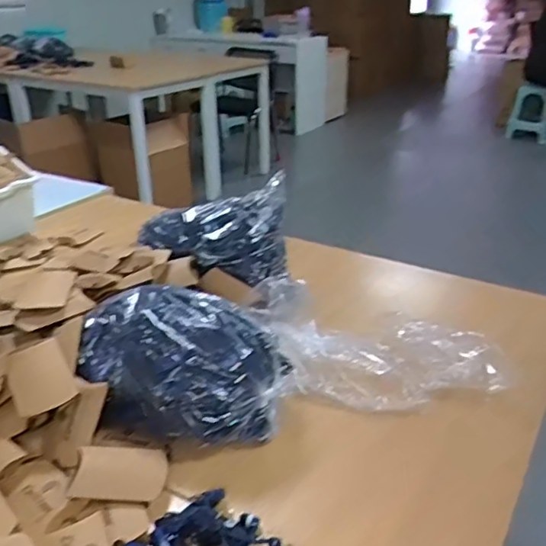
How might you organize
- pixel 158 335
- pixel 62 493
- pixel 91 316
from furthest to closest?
1. pixel 91 316
2. pixel 158 335
3. pixel 62 493

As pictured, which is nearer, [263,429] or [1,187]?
[263,429]

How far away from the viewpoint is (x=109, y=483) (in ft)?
1.78

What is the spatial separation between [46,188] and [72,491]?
1.04 metres

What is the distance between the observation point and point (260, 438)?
0.61 m

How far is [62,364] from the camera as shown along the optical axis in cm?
62.3

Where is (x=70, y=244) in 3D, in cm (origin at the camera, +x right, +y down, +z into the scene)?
(-39.1, -5.5, 111.9)

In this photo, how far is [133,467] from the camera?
1.820 ft

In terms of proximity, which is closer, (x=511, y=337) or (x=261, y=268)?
(x=261, y=268)

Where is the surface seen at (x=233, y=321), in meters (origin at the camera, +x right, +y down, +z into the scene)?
(-0.041, 0.051, 0.605)

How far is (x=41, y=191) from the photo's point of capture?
4.675ft

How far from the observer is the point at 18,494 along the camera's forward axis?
21.44 inches

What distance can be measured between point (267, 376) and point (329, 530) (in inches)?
9.15

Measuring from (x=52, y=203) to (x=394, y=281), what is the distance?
867 millimetres

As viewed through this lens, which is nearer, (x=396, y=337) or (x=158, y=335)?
(x=158, y=335)

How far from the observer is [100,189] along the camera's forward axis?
56.67 inches

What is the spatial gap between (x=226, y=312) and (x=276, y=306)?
0.306ft

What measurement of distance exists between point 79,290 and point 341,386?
0.35 m

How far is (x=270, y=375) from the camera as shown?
60.0 cm

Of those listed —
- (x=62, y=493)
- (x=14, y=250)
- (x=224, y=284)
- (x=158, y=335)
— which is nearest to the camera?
(x=62, y=493)

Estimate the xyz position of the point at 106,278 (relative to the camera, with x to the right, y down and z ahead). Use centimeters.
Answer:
(-21.7, 0.7, 75.3)

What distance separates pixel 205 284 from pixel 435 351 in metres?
0.33

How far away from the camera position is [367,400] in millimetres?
685
